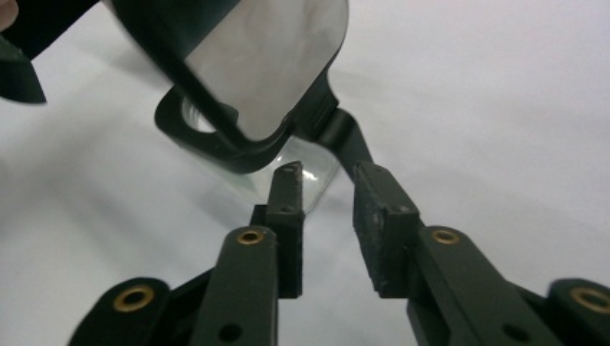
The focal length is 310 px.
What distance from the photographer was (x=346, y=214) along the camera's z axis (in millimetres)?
190

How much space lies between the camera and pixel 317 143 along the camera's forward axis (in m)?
0.133

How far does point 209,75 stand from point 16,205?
345mm

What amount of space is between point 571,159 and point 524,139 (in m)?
0.024

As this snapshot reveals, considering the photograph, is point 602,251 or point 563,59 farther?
point 563,59

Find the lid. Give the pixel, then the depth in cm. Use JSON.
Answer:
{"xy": [259, 65], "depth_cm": 9.3}

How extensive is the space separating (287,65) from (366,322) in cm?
13.0

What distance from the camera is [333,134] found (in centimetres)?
13.1

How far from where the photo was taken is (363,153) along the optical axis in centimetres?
14.6

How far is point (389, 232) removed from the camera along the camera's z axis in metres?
0.075

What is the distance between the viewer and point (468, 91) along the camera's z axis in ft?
0.667

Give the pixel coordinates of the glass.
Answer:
(310, 173)

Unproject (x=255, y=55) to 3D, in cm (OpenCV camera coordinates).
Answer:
(-1.4, -3.4, 9.0)

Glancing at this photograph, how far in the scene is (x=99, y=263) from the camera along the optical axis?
236mm

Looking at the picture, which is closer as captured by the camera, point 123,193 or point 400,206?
point 400,206

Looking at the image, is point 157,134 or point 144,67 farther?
point 144,67

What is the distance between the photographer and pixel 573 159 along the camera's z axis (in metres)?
0.163

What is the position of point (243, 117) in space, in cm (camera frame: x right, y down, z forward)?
(-1.9, -1.7, 9.6)

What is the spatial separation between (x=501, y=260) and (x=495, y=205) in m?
0.029
